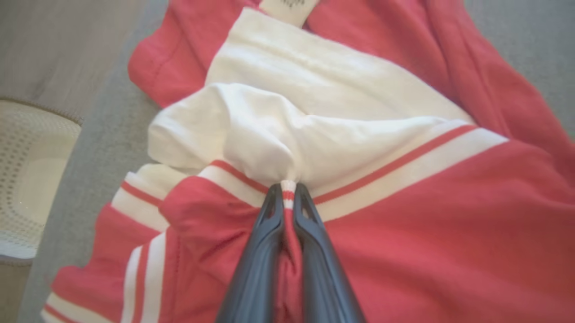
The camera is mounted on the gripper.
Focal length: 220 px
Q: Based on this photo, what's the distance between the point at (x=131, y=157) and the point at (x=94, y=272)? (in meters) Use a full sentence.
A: The 3D distance between the point at (x=131, y=157) and the point at (x=94, y=272) comes to 0.057 meters.
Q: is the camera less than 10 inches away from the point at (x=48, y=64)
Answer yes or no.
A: no
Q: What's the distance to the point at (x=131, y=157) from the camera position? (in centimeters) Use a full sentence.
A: Relative to the camera, the point at (x=131, y=157) sits at a depth of 11.4 centimeters.
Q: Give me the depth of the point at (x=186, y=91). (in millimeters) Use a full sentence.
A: In this image, the depth of the point at (x=186, y=91) is roughly 109 millimeters.
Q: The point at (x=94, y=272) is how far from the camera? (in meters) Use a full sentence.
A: The point at (x=94, y=272) lies at roughly 0.098 meters from the camera.
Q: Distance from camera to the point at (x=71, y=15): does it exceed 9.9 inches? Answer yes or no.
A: yes
